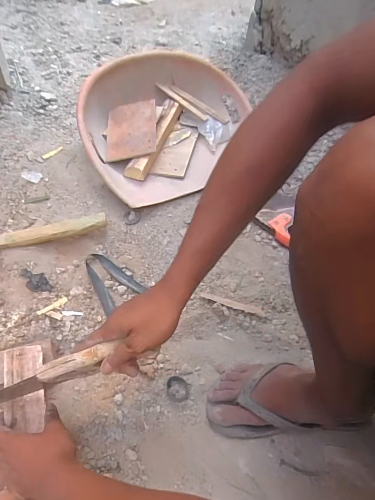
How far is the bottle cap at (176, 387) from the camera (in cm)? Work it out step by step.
Opposite edges: (177, 375), (177, 402)
Actual size ~ 4.4 cm
Apparent size = 402 - 375 = 27 px
Focal length ~ 340 px
Distance = focal length * actual size / apparent size = 340 * 4.4 / 27 = 55.4 cm
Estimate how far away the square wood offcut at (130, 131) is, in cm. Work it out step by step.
Opposite edges: (129, 103), (129, 159)
Actual size ~ 14.3 cm
Apparent size = 159 - 103 = 56 px
Distance = focal length * actual size / apparent size = 340 * 14.3 / 56 = 86.8 cm
